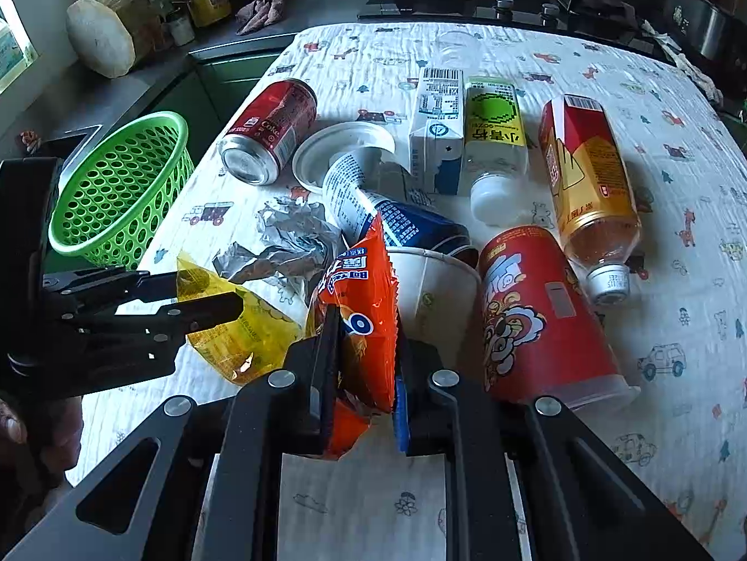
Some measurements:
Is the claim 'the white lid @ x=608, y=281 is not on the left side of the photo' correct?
yes
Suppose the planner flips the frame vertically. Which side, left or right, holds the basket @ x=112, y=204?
left
